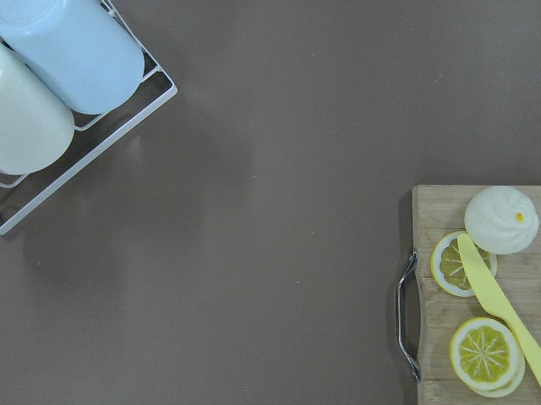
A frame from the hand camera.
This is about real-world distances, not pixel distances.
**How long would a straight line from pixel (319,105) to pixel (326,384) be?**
Best guess: 265 mm.

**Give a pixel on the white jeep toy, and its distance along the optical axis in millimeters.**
I don't see any white jeep toy in this image.

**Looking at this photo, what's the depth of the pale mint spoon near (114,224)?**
I can't answer that: there isn't a pale mint spoon in the photo.

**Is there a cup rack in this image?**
yes

